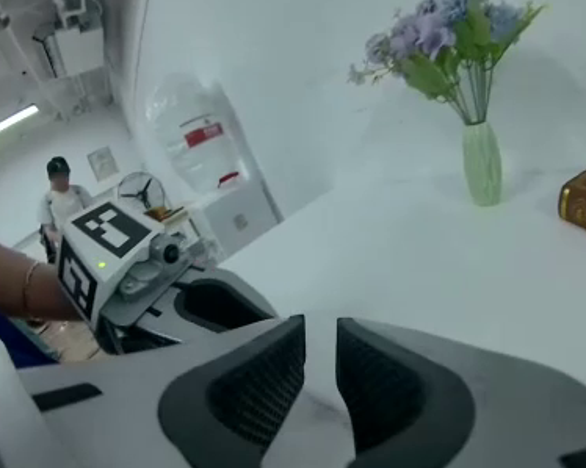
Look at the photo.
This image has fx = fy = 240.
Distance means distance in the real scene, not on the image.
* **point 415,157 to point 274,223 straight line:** 0.698 m
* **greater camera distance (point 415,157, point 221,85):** point 221,85
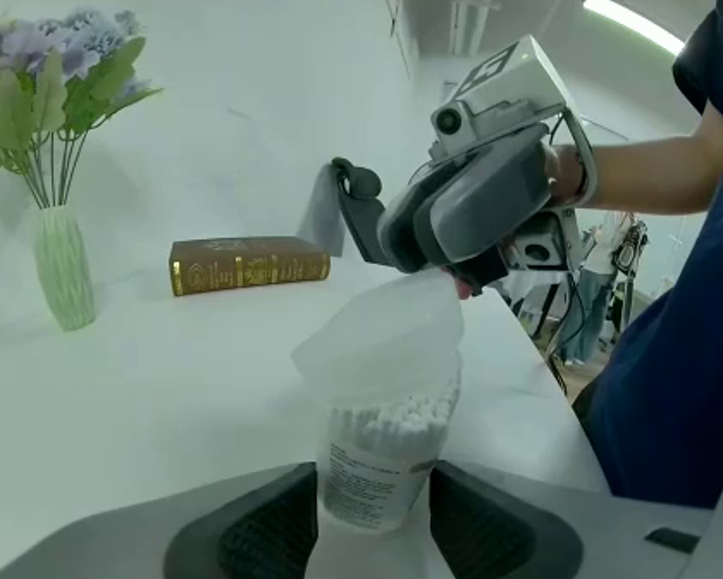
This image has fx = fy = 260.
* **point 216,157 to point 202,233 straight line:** 0.166 m
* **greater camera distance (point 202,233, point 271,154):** point 271,154
